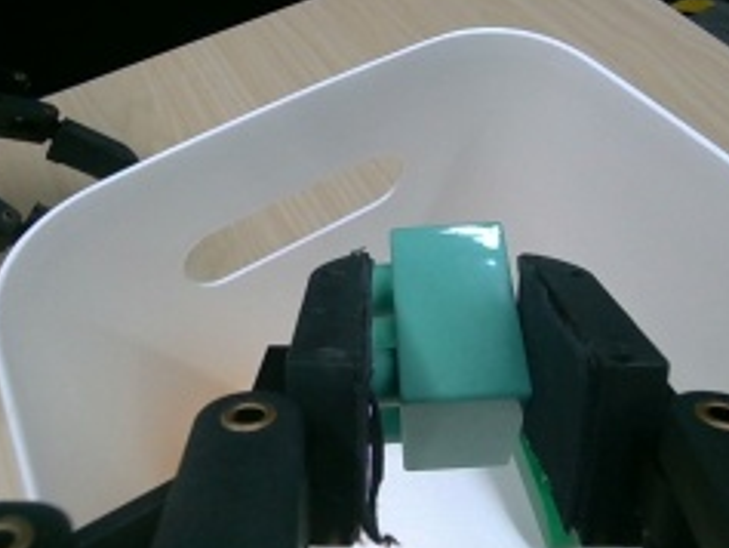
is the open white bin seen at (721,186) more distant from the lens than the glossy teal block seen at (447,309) Yes
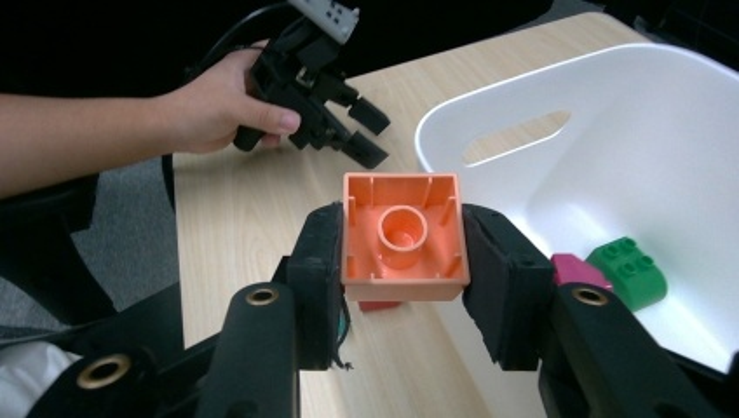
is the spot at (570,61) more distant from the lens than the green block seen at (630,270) No
